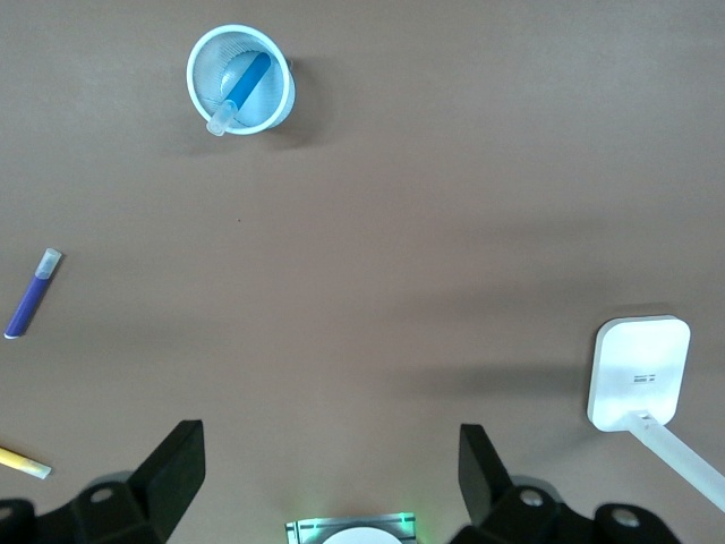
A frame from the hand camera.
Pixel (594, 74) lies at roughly 19.1 in from the camera.
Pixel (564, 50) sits 18.8 in from the camera.
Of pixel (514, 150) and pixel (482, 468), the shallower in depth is pixel (482, 468).
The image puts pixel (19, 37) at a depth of 17.8 in.
